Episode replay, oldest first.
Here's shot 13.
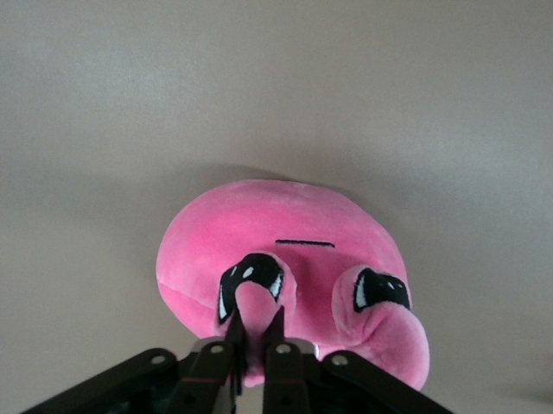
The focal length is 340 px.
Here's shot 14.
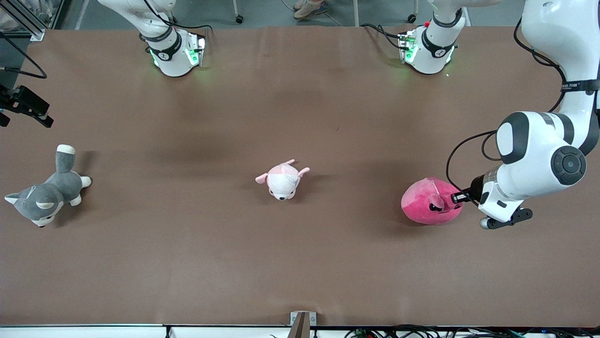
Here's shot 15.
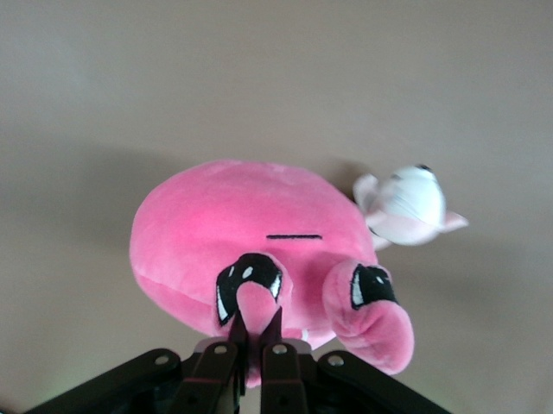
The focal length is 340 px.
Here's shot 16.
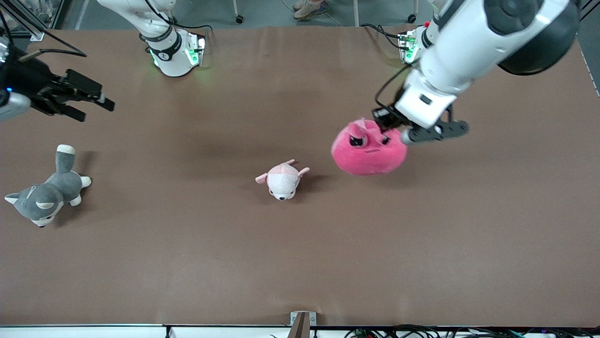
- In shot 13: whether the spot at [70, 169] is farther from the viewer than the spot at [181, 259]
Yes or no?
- yes
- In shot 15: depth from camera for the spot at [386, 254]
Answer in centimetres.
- Looks like 63 centimeters.
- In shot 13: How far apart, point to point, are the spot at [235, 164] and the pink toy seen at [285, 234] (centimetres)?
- About 13 centimeters apart.
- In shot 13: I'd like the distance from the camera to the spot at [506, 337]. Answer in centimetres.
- That's 37 centimeters.
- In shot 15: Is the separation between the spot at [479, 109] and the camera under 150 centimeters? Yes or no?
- yes
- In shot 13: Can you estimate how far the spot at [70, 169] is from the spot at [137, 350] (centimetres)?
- approx 19 centimeters
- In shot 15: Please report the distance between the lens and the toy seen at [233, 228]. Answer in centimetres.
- Close to 19 centimeters.
